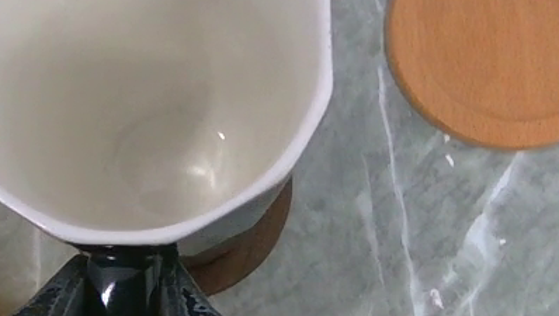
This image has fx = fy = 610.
Q1. Give the depth of the spot at (475,231) relative to the camera.
A1. ~9.6 in

Q2. Estimate depth: the dark brown cup near (131,52).
A2. ~6.6 in

Q3. In terms of depth, which comes first from the camera: the spot at (235,13) or the spot at (278,229)?
A3. The spot at (235,13)

Q4. How far does the camera sit from the dark brown coaster near (252,250)?
A4. ~9.0 in

